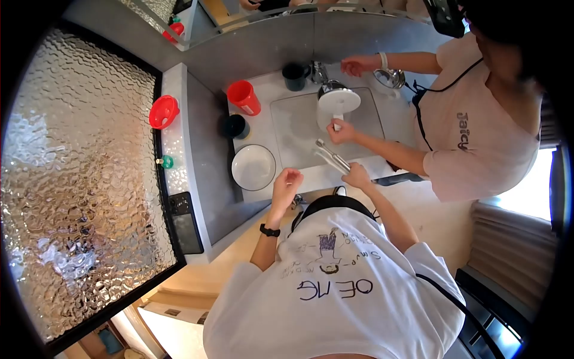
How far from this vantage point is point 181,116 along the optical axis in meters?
0.421

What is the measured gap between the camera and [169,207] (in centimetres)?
42.7

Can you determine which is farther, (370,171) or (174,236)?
(370,171)

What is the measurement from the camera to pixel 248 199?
748 mm

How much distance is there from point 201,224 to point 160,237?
12.0 cm

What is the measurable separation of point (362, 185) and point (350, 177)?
0.061 meters

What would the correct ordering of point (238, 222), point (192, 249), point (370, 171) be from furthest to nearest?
point (238, 222), point (370, 171), point (192, 249)

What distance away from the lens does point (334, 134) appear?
57.1cm

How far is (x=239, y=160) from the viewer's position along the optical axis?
70.7 centimetres

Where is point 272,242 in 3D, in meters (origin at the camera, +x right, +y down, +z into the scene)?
(-0.026, 0.139, 0.487)

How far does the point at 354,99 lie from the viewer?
454mm

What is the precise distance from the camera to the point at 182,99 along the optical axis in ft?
1.391

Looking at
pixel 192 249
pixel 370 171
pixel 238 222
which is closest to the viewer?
pixel 192 249

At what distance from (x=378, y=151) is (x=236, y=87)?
519 mm

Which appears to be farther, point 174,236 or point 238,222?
point 238,222

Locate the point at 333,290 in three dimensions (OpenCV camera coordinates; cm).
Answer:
(7.6, 14.6, 23.6)

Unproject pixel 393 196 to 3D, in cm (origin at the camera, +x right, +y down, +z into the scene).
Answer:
(124.0, 5.6, 176.7)

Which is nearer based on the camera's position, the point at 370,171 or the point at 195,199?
the point at 195,199

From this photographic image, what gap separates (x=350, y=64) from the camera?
497mm

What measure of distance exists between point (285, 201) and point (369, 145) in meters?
0.343

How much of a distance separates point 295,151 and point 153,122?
1.944ft

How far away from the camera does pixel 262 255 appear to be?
0.470 meters

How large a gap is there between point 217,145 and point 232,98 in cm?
21.6
